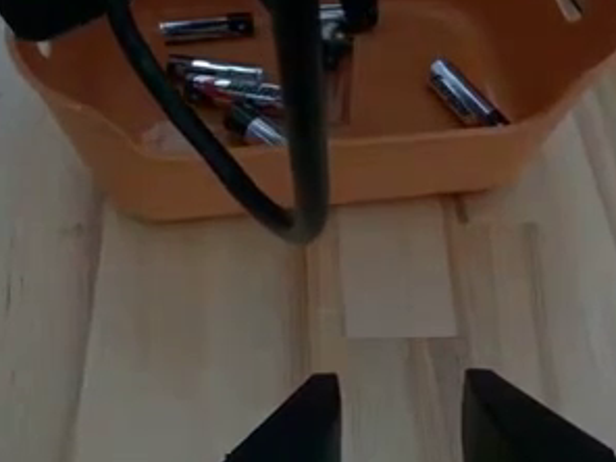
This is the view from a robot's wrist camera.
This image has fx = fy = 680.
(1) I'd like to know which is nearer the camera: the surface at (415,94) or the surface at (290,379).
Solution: The surface at (290,379) sits closer.
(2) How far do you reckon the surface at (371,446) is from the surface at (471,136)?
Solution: Somewhere around 11.1cm.
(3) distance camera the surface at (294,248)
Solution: About 26.5cm from the camera.
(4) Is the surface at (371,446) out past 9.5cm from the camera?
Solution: yes
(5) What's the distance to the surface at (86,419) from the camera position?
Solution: Estimated at 22.4cm.
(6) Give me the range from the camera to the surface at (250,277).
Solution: 25.8cm, roughly.
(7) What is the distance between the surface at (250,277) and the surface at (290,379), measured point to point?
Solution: About 4.4cm.
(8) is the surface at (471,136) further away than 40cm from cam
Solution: no
